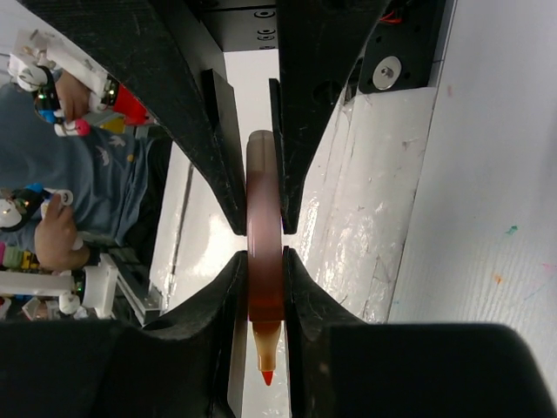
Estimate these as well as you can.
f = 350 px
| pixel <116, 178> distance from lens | 48in |
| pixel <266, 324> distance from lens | 5in |
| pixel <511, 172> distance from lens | 9in |
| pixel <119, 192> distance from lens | 48in |
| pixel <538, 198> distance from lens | 8in |
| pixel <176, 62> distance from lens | 3in |
